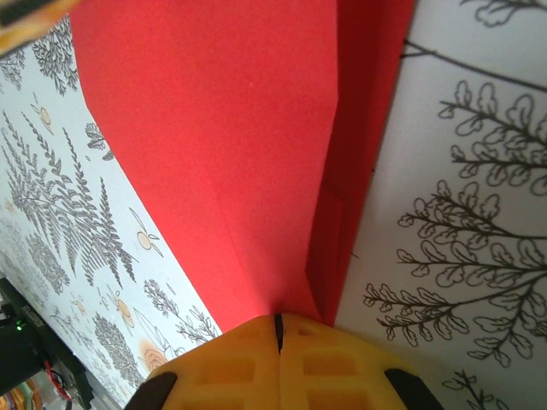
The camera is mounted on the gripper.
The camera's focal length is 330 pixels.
(1) The point at column 231, row 144 or the point at column 73, row 255: which one is farther away from the camera? Format: JSON
Solution: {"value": "point at column 73, row 255"}
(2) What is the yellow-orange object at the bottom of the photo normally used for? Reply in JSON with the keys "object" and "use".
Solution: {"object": "gripper fingers", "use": "grasping and holding things"}
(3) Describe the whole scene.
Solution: A folded red sheet that looks like paper lies on a white surface decorated with line drawings of leaves and branches. The yellow-orange fingers of a gripper, with black parts, reach in from the bottom of the view. At the lower left there is a dark device with a small green light and some wires.
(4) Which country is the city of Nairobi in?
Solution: Kenya
(5) Pick the nearer of the point at column 231, row 25 and the point at column 247, row 250. Format: JSON
Solution: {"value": "point at column 231, row 25"}
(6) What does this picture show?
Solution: A yellow-orange gripper is at the edge of a folded red sheet that lies on a white surface printed with plants.
